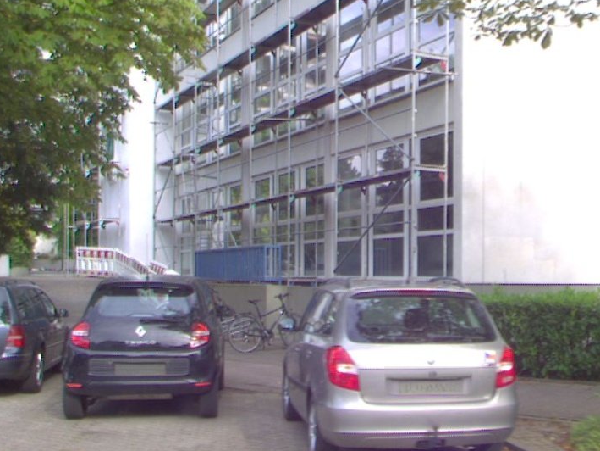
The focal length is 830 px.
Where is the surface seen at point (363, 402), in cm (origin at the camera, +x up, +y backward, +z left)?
(-125, -605, -47)

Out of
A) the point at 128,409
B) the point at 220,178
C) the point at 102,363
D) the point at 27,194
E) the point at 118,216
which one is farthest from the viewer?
the point at 118,216

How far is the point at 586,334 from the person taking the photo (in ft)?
36.9

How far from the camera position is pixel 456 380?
6139 millimetres

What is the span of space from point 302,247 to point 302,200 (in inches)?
47.1

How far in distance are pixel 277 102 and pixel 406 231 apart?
7566 millimetres

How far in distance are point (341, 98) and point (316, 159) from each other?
2.32 m

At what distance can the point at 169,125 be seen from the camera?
105 ft

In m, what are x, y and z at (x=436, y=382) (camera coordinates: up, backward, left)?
(-1.13, -6.12, -1.03)

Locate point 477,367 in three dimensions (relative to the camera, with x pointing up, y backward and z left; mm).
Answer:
(-1025, -6110, -1341)

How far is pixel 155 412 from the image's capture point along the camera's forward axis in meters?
9.67

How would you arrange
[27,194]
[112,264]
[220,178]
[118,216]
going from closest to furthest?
1. [27,194]
2. [220,178]
3. [112,264]
4. [118,216]

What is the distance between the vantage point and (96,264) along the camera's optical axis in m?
30.9

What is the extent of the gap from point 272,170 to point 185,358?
49.2 feet

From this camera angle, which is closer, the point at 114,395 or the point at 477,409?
the point at 477,409

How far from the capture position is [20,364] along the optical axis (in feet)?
35.2

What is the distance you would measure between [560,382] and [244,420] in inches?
190

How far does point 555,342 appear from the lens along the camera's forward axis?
11430 millimetres

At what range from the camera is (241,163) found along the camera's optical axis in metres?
26.0

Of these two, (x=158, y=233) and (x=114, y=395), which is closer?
(x=114, y=395)

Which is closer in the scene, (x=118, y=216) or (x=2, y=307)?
(x=2, y=307)

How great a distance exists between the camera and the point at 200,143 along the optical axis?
2692cm

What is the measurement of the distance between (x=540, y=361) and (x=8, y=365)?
7.19 metres
